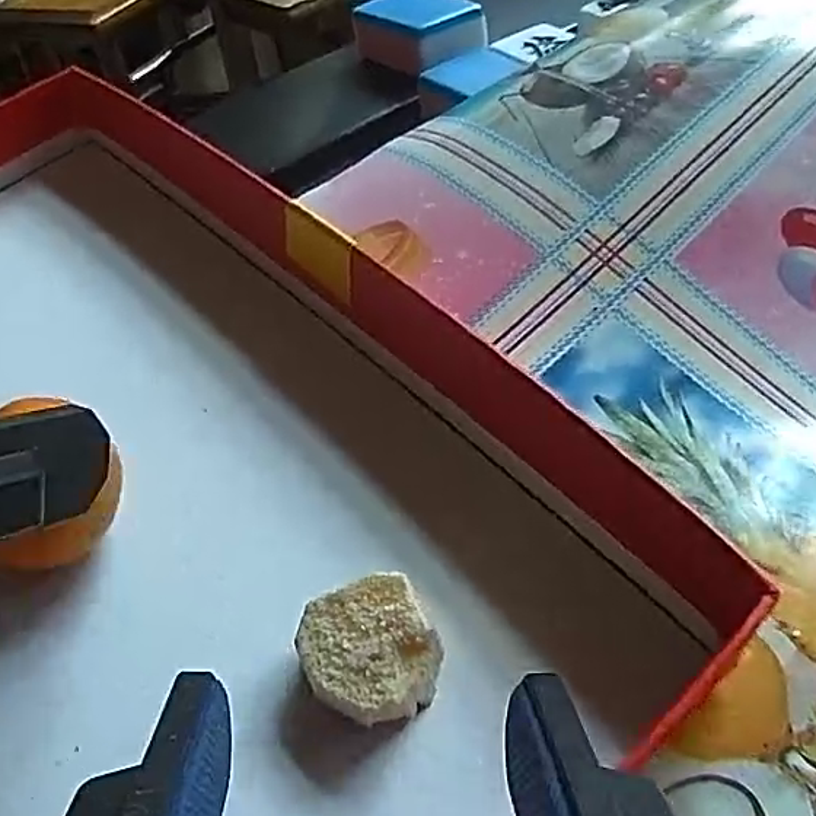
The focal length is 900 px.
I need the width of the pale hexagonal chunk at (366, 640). 2.3 cm
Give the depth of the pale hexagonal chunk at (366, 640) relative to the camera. 14.8 cm
